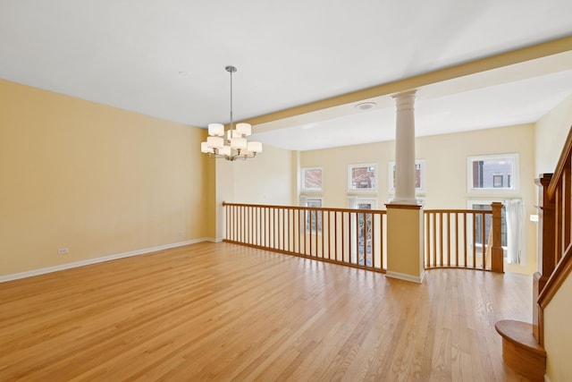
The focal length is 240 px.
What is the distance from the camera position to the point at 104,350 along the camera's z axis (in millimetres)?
1793

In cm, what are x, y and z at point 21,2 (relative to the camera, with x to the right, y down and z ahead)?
(-209, -148, 187)

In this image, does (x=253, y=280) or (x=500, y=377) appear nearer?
(x=500, y=377)

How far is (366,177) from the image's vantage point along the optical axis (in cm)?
725

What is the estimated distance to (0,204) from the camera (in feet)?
10.2

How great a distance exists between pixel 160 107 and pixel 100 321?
3.35m

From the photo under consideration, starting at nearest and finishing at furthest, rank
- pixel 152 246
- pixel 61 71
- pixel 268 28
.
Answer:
pixel 268 28 → pixel 61 71 → pixel 152 246

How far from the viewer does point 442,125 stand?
5.26 metres

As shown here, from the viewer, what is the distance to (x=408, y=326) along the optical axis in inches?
82.1

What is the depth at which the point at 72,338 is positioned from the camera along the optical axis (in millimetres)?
1937

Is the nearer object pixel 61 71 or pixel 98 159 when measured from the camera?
pixel 61 71

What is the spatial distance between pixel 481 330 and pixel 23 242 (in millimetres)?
5420

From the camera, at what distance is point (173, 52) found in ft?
8.30

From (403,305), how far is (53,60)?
4.65m

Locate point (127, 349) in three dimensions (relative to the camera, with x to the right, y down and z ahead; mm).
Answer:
(-1202, 1198, 1801)

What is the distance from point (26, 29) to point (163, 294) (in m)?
2.89

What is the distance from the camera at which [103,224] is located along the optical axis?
401 centimetres

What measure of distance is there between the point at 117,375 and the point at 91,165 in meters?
3.51

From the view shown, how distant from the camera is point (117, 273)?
344cm

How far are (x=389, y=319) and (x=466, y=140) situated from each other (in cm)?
549

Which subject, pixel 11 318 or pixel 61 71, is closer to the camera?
pixel 11 318

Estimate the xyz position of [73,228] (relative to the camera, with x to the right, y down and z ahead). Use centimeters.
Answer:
(-330, 58, 370)

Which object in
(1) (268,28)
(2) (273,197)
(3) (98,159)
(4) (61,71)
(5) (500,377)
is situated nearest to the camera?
(5) (500,377)
